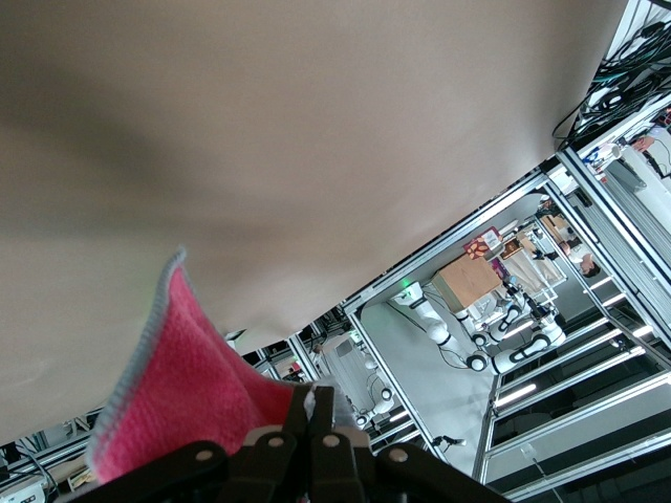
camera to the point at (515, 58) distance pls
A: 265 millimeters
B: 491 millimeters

B: 491 millimeters

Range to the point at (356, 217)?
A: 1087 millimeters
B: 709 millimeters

B: 709 millimeters

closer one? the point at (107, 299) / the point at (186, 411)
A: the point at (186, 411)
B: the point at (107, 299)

A: the point at (186, 411)

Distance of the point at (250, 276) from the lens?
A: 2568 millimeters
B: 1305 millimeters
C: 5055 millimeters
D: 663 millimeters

D: 663 millimeters

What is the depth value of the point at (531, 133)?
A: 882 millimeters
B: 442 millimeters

A: 882 millimeters

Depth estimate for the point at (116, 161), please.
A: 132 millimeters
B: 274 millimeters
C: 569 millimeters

B: 274 millimeters

